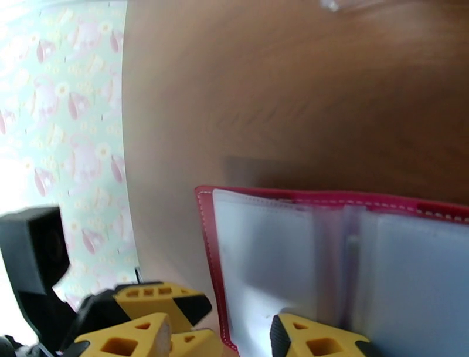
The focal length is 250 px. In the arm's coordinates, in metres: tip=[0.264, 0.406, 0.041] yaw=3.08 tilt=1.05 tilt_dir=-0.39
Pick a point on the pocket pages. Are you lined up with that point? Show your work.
Pocket pages: pixel (269, 252)
Where the gripper would land if it went straight down: (266, 305)
Gap right in the picture ≈ 0.000 m
Gap up in the picture ≈ 0.026 m
Picture right, in the arm's axes = (cos(yaw), sin(yaw)) = (cos(3.08), sin(3.08)) = (-0.998, 0.062)
Picture up, in the arm's axes = (-sin(yaw), cos(yaw)) = (-0.062, -0.998)
Move = gap right × picture right + gap up × picture up = 0.000 × (-0.998, 0.062) + 0.026 × (-0.062, -0.998) = (-0.002, -0.026) m
Goal = tip + move = (0.264, 0.406) + (-0.002, -0.026) = (0.262, 0.380) m
Distance to move = √((-0.002)² + (-0.026)²) = 0.026 m
Lined up (within 0.02 m)? 0.026 ≥ 0.02, so no
